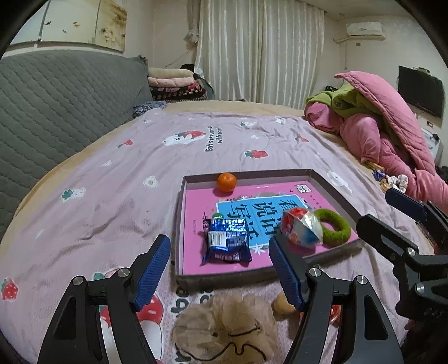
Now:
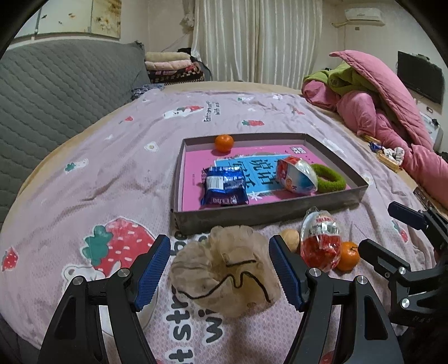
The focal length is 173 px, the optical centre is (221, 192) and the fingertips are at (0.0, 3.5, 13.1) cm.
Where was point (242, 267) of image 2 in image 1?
[243, 337]
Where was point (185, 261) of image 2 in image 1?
[188, 323]
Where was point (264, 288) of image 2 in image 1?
[263, 353]
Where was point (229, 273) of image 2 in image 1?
[231, 341]
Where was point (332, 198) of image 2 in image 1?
[335, 250]
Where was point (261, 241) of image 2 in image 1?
[262, 305]
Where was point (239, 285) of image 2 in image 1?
[240, 352]
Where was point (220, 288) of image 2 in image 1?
[222, 355]
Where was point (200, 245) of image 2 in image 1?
[202, 308]
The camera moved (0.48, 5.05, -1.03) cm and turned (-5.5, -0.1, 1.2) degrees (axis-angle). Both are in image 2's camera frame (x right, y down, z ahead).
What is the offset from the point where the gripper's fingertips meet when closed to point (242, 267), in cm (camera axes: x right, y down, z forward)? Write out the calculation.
In image 1: (243, 337)
Lens distortion: too large to triangulate
Estimated depth ≈ 12.8 cm
Right of the camera ≈ 1.7 cm
Down from the camera ≈ 6.0 cm
From the fingertips = (right, down, depth) - fingertips = (1.7, 6.0, 12.8) - (0.0, 3.5, 13.1) = (1.7, 2.5, -0.3) cm
Between the fingers? no
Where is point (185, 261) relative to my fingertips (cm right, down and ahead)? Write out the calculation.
In image 1: (188, 323)
Lens distortion: too large to triangulate
Estimated depth ≈ 14.8 cm
Right of the camera ≈ -3.3 cm
Down from the camera ≈ 6.3 cm
From the fingertips = (right, down, depth) - fingertips = (-3.3, 6.3, 14.8) - (0.0, 3.5, 13.1) = (-3.3, 2.8, 1.7) cm
Between the fingers? no
